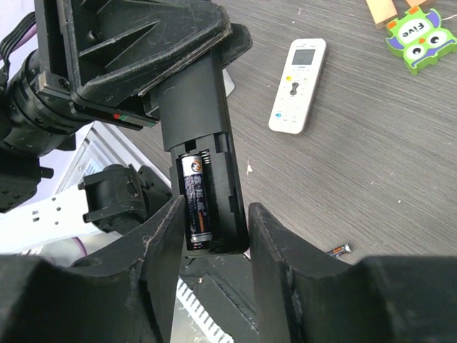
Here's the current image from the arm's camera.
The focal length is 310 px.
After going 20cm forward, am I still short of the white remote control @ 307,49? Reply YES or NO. YES
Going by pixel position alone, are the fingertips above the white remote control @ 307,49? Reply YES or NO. NO.
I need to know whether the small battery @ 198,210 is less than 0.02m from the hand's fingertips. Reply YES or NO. YES
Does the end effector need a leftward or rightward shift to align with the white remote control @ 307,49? Pretty sure it's right.
